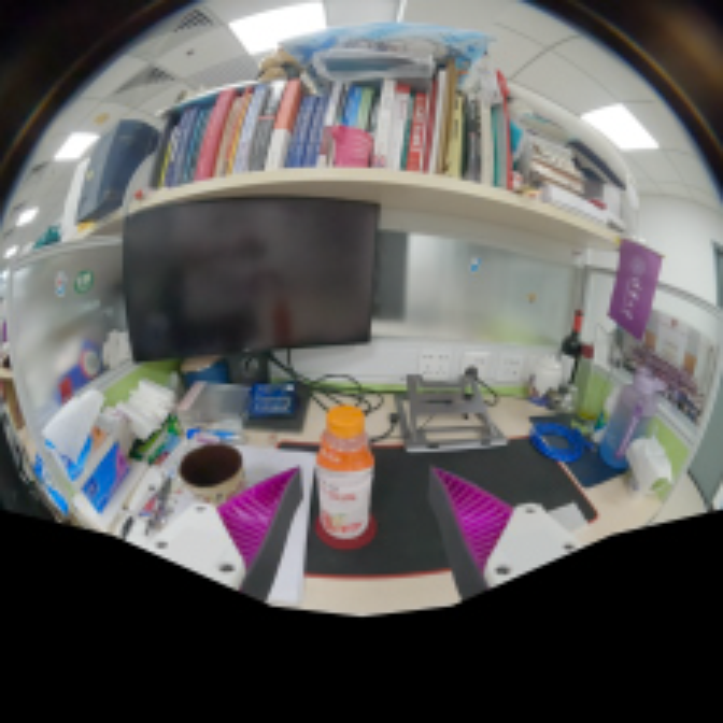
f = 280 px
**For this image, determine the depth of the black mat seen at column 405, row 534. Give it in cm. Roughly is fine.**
34 centimetres.

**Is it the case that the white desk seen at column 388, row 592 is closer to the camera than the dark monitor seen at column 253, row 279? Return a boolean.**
True

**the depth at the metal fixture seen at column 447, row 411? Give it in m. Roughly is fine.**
0.60 metres.

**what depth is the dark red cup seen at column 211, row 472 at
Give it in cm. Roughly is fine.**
34 centimetres.

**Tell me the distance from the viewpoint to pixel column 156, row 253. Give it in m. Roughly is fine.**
0.42 metres.

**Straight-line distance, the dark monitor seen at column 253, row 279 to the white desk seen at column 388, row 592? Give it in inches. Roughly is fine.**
23 inches.

